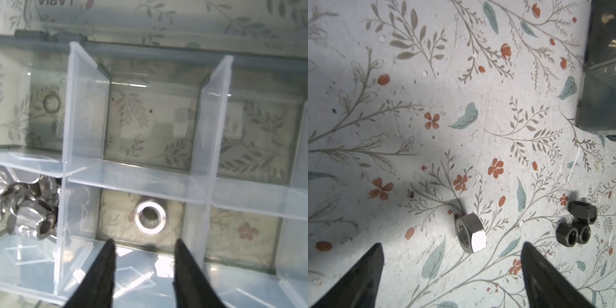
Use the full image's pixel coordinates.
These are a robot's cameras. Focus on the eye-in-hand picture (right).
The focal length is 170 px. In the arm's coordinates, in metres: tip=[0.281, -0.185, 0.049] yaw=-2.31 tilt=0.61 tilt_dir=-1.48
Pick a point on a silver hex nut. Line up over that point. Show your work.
Silver hex nut: at (470, 233)
Spot straight below the gripper: (429, 226)
Offset right in the image ≈ 0.023 m
Offset up in the image ≈ 0.000 m
Image right, in the arm's axes = (cos(yaw), sin(yaw)) = (cos(-2.31), sin(-2.31)) = (-0.674, -0.739)
Image up, in the arm's axes = (-sin(yaw), cos(yaw)) = (0.739, -0.674)
Move = offset right * image right + offset up * image up = 0.023 * (-0.674, -0.739) + 0.000 * (0.739, -0.674) = (-0.016, -0.017) m
Target = tip + move = (0.281, -0.185) + (-0.016, -0.017) = (0.265, -0.202) m
Length of the move = sqrt((-0.016)^2 + (-0.017)^2) = 0.023 m
Lined up to begin with (within 0.02 m)? 0.023 >= 0.02, so no
